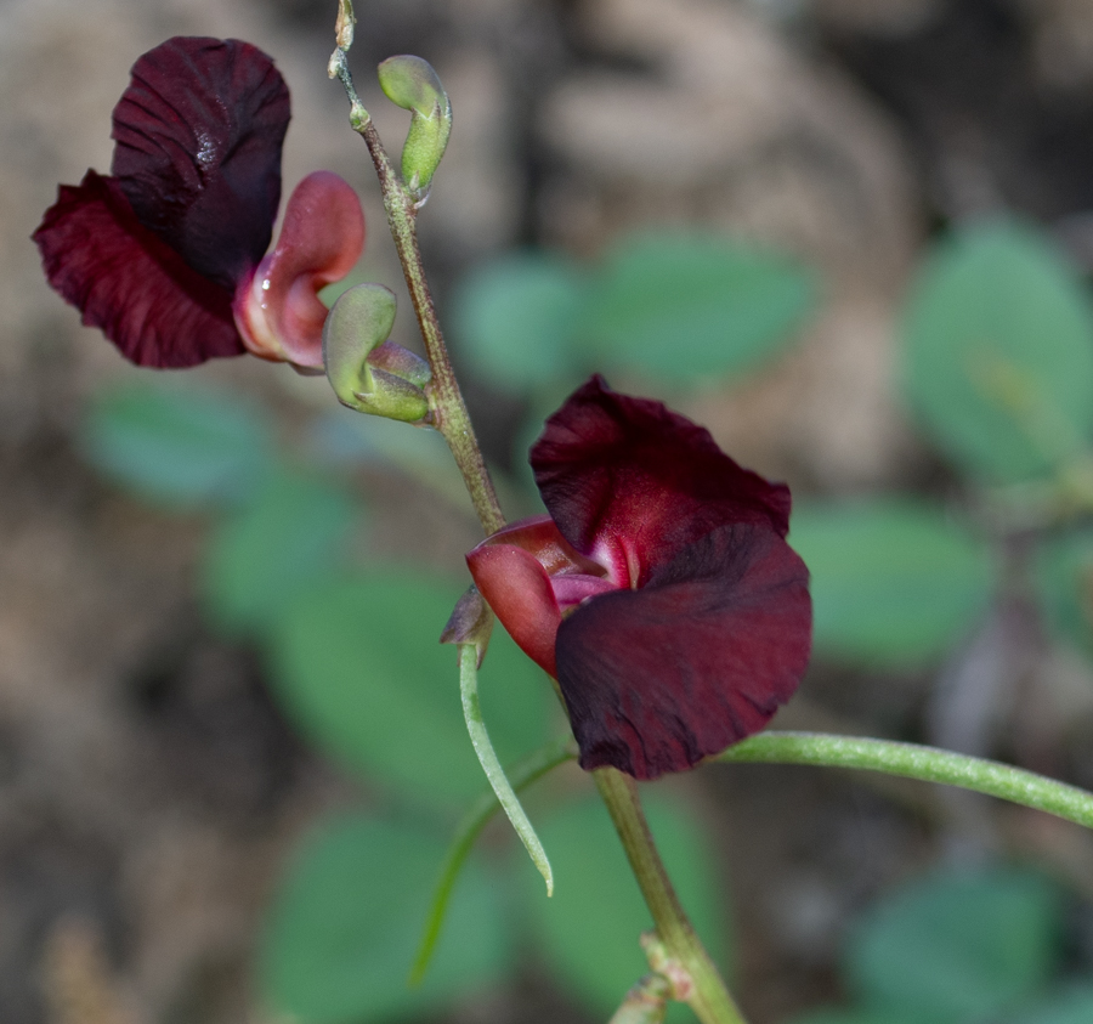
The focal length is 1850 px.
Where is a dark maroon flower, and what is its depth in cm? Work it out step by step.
Location: (650, 584)
Edge pixels: (581, 388), (712, 752)
Span in the image = √((712 − 581)² + (752 − 388)²) = 387 px
Real span ≈ 2.5 cm
Depth = focal length × real span ÷ span in the image = 1850 × 2.5 ÷ 387 = 12.0 cm
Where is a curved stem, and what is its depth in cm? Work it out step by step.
Location: (424, 309)
Edge pixels: (340, 46), (493, 531)
Span in the image = √((493 − 340)² + (531 − 46)²) = 509 px
Real span ≈ 3.4 cm
Depth = focal length × real span ÷ span in the image = 1850 × 3.4 ÷ 509 = 12.4 cm
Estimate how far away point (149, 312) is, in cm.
14.1
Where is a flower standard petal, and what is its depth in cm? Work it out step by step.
Location: (643, 481)
Edge pixels: (531, 452), (788, 525)
Span in the image = √((788 − 531)² + (525 − 452)²) = 267 px
Real span ≈ 1.7 cm
Depth = focal length × real span ÷ span in the image = 1850 × 1.7 ÷ 267 = 11.8 cm
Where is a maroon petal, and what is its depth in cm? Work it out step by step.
Location: (687, 654)
Edge pixels: (578, 741), (802, 564)
Span in the image = √((802 − 578)² + (741 − 564)²) = 285 px
Real span ≈ 1.8 cm
Depth = focal length × real span ÷ span in the image = 1850 × 1.8 ÷ 285 = 11.7 cm
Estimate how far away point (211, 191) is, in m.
0.13
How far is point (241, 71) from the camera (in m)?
0.13
